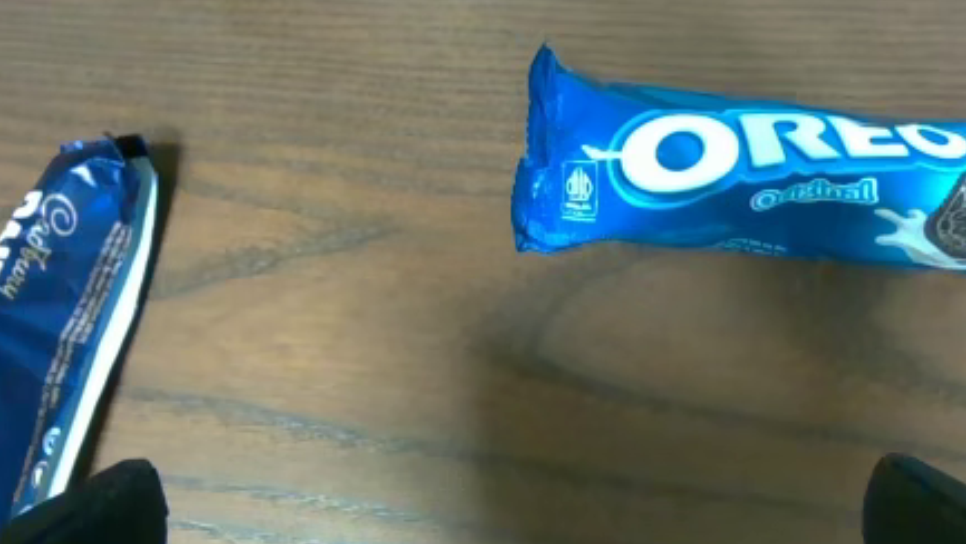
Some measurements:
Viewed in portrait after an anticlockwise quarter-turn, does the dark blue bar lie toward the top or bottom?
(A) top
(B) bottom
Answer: B
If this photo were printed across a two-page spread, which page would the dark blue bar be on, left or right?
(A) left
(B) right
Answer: A
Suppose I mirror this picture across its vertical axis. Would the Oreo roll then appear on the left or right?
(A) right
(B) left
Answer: B
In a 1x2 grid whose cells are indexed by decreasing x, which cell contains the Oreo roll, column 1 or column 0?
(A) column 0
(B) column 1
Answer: A
